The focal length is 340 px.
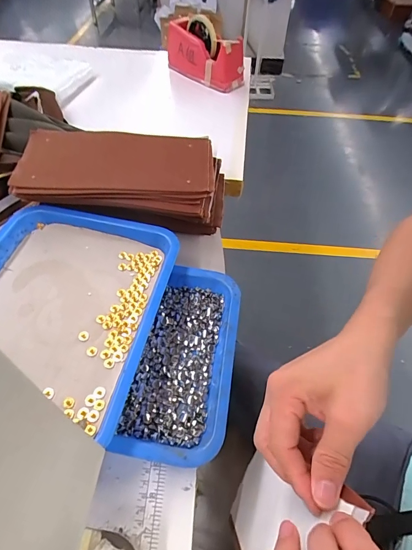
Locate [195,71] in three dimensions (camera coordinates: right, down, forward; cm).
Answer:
(-2.3, -45.4, 76.2)

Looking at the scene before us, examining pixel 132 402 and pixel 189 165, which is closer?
pixel 132 402

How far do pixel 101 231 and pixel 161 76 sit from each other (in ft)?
1.949

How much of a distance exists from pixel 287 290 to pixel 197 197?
114.0 cm

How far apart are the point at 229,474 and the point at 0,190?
0.712m

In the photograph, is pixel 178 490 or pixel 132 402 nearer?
pixel 178 490

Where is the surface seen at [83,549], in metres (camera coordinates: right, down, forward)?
(-0.095, 0.212, 0.264)

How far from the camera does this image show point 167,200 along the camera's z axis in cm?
43.5

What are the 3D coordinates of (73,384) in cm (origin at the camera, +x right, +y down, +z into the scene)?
(-13.2, 10.9, 34.0)

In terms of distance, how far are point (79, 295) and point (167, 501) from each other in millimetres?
234

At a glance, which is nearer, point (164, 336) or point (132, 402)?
point (132, 402)

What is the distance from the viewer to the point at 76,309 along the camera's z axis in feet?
1.277

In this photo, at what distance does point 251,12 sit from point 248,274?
148.5cm

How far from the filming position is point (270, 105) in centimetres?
213.1

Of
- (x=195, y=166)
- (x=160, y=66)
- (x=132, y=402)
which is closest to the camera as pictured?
(x=132, y=402)

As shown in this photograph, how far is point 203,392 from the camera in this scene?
36.9 cm

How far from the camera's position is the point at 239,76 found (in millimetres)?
747

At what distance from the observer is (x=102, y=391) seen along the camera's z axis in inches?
13.22

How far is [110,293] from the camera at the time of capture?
0.407 meters

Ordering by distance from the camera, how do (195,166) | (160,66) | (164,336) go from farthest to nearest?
(160,66)
(195,166)
(164,336)

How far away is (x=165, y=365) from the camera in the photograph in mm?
386

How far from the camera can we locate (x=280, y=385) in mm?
253

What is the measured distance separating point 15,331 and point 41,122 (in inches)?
14.98
